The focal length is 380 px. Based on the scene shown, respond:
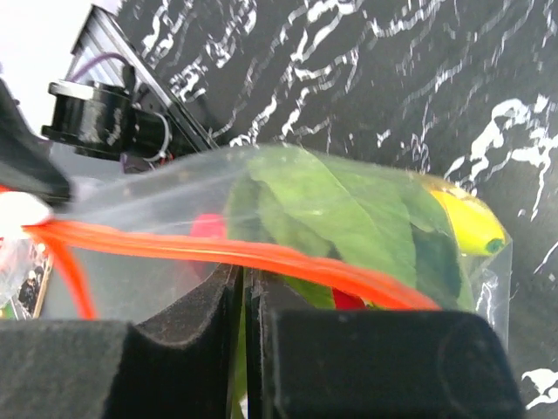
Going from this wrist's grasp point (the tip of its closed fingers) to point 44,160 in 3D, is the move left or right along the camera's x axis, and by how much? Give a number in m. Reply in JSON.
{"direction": "left", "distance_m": 0.078}

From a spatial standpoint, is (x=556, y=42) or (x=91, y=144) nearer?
(x=556, y=42)

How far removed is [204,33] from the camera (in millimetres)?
492

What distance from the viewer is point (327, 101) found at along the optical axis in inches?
15.10

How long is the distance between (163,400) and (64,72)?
81.7 cm

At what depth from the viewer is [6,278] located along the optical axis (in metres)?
0.743

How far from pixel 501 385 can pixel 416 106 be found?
33.7 centimetres

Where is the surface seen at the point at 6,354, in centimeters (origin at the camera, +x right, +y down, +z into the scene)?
(-2.3, 1.2, 3.0)

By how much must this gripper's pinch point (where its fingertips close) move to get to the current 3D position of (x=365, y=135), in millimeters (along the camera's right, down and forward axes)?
(95, -88, 210)

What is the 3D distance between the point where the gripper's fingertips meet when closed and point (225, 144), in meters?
0.327

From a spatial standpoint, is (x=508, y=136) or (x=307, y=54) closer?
(x=508, y=136)

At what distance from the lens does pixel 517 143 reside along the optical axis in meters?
0.291

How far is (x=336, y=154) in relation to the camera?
0.374 metres

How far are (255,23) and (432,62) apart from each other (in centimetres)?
21.8

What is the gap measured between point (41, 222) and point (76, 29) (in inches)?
26.69

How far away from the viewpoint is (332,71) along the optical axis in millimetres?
383

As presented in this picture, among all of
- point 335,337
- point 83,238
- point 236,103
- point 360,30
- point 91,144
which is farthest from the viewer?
point 236,103

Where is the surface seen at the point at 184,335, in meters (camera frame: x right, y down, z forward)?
(-0.017, 0.022, 0.066)

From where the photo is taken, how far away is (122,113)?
1.380ft

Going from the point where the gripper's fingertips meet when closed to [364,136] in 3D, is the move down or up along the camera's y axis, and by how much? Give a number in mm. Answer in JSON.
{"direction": "up", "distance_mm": 87}

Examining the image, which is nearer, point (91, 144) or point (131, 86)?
point (91, 144)

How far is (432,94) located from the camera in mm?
328

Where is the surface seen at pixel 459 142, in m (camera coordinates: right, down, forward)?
(0.147, -0.055, 0.314)

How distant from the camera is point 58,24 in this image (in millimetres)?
636

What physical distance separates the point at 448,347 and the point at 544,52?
1.107ft

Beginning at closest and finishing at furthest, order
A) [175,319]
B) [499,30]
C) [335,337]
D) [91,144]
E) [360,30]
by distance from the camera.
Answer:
[335,337]
[175,319]
[499,30]
[360,30]
[91,144]

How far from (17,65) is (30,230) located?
0.698 m
